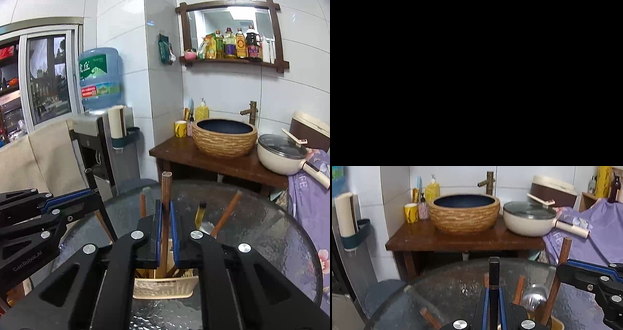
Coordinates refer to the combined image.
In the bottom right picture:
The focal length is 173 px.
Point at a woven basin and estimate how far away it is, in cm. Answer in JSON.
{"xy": [464, 213], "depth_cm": 74.7}
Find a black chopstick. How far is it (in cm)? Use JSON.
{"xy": [494, 271], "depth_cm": 11.1}
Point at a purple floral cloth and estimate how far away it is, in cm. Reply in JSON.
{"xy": [622, 232], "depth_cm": 77.5}
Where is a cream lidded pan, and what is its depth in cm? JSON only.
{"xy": [527, 221], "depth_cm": 78.3}
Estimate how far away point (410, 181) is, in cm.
102.4
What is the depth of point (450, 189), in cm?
109.1
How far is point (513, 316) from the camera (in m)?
0.086
